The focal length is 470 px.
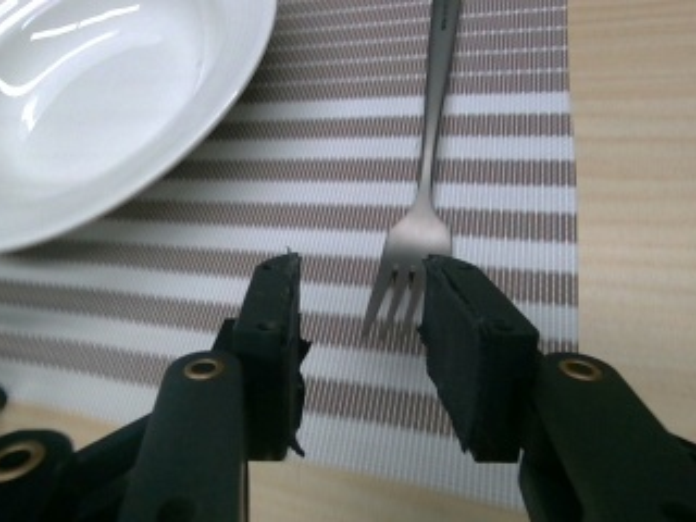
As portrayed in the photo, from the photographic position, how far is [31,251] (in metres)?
0.209

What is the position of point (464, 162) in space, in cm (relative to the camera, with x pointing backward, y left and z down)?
(-18.3, -4.4, -3.8)

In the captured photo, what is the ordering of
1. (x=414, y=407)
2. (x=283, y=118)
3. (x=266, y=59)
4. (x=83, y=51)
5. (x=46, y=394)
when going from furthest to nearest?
(x=83, y=51) > (x=266, y=59) > (x=283, y=118) > (x=46, y=394) > (x=414, y=407)

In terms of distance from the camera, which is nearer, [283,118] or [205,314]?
[205,314]

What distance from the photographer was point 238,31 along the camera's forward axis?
0.661 ft

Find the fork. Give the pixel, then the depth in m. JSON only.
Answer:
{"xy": [427, 164], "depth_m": 0.182}

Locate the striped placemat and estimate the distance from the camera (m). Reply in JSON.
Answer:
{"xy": [514, 66], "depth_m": 0.201}

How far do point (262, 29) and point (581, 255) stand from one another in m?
0.149

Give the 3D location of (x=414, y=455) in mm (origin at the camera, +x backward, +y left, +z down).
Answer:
(-140, -19, 57)

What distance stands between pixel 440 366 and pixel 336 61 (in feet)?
0.577

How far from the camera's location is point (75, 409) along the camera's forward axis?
0.551ft

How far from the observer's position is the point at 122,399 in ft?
0.544

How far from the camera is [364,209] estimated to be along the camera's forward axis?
0.183 metres

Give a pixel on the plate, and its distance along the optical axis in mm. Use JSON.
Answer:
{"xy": [57, 107], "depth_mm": 244}

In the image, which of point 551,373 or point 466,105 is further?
point 466,105

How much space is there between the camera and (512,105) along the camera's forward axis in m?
0.192

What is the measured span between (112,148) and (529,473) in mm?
219

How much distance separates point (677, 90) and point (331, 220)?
0.136 metres

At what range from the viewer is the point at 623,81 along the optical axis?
7.35 inches

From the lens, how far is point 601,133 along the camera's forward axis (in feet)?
0.583
